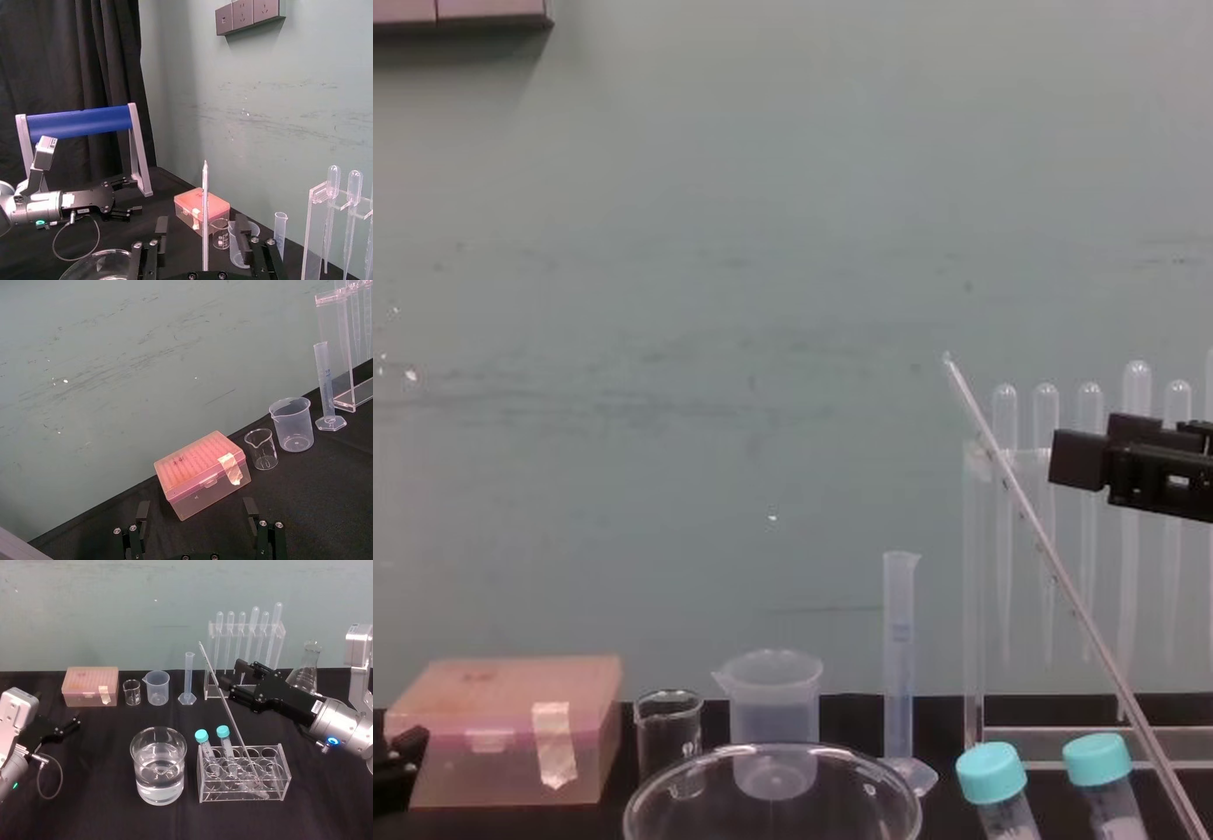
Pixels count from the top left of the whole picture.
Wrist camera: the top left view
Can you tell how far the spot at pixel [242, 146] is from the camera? 90.7cm
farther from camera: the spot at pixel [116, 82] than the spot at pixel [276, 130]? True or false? true
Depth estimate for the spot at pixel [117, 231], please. 54.0cm
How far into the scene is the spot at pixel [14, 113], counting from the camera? 112.9cm
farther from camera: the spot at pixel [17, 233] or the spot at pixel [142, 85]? the spot at pixel [142, 85]
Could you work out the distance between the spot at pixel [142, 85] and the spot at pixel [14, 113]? 67.9cm
